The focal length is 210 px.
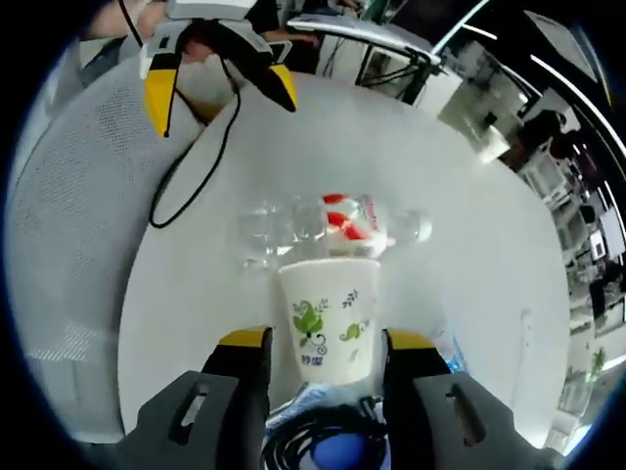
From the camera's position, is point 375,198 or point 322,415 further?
point 375,198

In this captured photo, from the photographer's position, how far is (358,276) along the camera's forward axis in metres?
0.122

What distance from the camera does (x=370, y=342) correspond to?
120 millimetres

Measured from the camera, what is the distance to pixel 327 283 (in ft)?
0.395

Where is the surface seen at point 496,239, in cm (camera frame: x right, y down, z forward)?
(30.4, 0.1, 26.9)

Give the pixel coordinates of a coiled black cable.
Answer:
(308, 441)

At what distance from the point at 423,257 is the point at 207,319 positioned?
0.226 metres

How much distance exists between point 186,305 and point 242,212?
0.336ft

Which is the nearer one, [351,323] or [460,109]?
[351,323]

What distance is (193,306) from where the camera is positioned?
147 mm

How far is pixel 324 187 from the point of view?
22.3 cm

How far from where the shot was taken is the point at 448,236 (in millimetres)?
238

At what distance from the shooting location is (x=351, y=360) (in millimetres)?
110

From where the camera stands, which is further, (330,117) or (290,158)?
(330,117)

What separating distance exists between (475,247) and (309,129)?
295mm

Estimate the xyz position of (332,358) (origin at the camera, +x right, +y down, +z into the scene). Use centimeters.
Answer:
(0.6, 7.2, 10.9)

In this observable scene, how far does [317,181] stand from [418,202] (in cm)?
13.3

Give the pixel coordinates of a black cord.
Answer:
[217, 160]

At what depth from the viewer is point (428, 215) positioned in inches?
9.57

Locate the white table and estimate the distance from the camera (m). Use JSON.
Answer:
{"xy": [460, 245], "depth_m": 0.238}

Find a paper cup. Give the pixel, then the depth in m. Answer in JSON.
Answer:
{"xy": [328, 319], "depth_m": 0.115}

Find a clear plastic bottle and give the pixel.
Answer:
[333,224]
